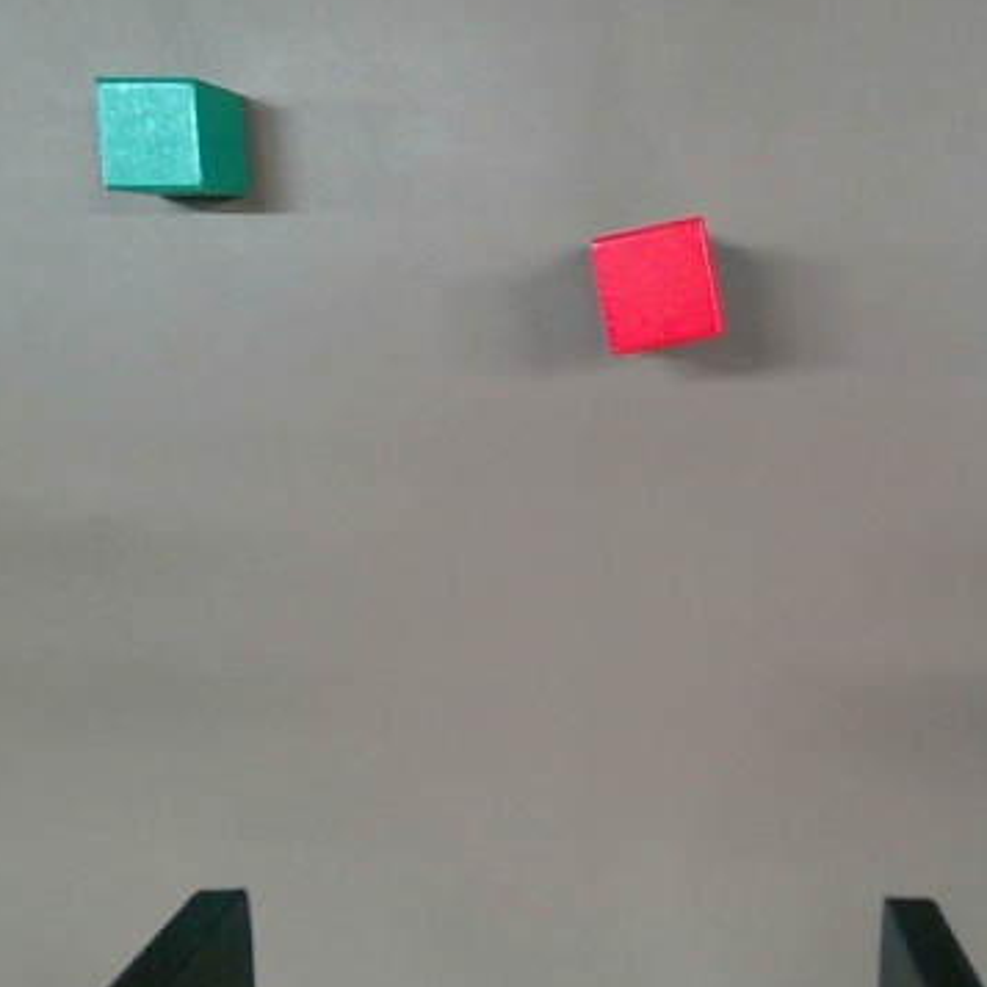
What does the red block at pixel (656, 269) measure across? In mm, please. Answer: 50
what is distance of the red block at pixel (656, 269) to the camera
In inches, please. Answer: 18.0
